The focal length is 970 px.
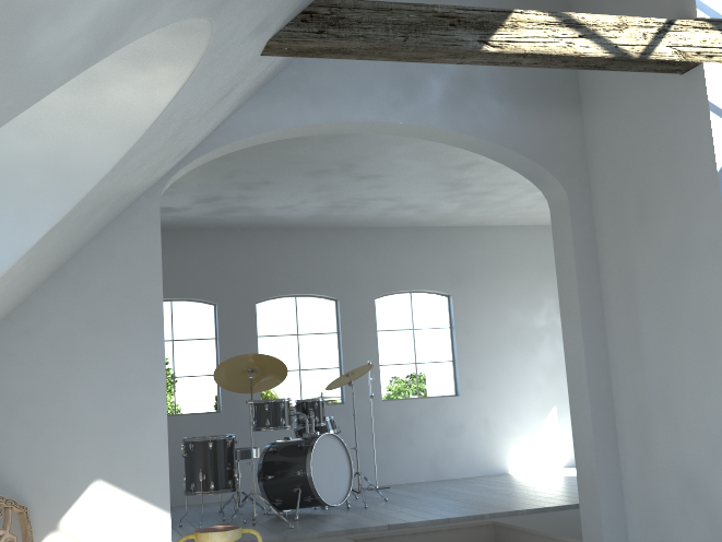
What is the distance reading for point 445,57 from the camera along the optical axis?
480 cm

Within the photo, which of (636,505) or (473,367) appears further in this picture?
(473,367)

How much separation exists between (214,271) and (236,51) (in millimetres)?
6806

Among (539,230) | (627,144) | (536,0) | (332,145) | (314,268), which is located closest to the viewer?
(627,144)

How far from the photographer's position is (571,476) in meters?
10.3

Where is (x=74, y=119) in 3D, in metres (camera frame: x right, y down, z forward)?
(-1.12, -0.59, 3.81)

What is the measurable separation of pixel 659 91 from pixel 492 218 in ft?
18.8

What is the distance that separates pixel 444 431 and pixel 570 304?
5232 millimetres

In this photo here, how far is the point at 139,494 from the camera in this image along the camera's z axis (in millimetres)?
5188

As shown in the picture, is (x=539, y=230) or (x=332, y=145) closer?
(x=332, y=145)

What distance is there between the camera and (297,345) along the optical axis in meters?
10.9

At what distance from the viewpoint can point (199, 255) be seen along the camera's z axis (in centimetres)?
1067

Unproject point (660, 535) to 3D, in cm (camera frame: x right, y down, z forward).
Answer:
(174, 153, 563)

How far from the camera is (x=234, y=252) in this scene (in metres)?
10.8

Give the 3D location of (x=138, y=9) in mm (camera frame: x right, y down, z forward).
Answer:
(-563, -661, 2440)

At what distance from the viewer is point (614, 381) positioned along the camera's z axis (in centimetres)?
605

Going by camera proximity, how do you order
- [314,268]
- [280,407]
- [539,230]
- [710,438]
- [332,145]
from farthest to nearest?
[539,230] → [314,268] → [280,407] → [332,145] → [710,438]

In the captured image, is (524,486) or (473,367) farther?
(473,367)

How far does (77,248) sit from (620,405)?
336 cm

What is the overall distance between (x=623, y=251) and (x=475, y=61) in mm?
1722

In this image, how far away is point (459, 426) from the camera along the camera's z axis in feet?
36.8

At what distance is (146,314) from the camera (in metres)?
5.34

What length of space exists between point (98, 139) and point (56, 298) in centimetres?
158
